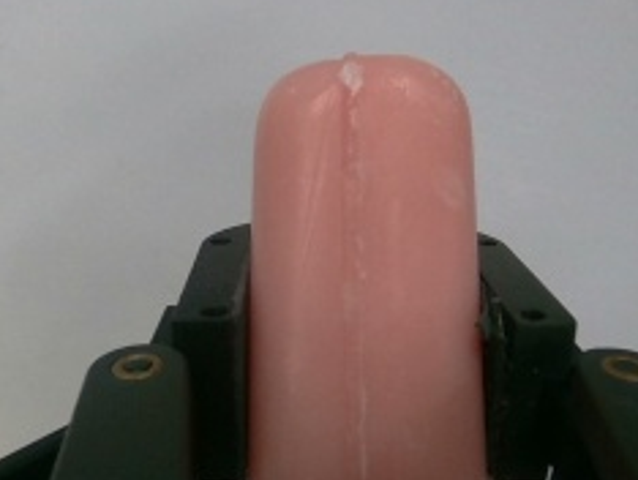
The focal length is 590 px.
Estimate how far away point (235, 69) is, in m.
0.203
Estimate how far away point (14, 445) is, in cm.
16.6
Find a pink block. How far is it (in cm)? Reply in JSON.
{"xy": [369, 467], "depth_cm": 7.6}
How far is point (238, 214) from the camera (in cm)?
18.8
